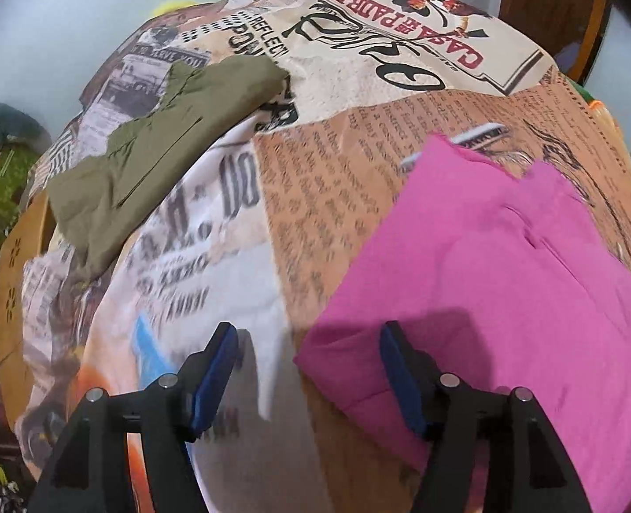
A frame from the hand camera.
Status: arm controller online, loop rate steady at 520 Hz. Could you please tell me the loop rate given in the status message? 520 Hz
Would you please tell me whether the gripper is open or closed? The gripper is open, with a clear gap between its fingers.
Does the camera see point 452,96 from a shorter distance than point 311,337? No
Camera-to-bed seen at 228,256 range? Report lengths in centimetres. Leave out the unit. 15.7
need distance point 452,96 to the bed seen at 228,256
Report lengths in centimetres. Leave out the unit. 23.0
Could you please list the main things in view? A folded olive-green cloth, a pink cloth, a white and grey object partly hidden behind the pink cloth, a printed sheet and the two gripper fingers are in view.
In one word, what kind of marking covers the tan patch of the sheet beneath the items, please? Writing
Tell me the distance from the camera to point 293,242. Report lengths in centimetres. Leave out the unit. 15.5
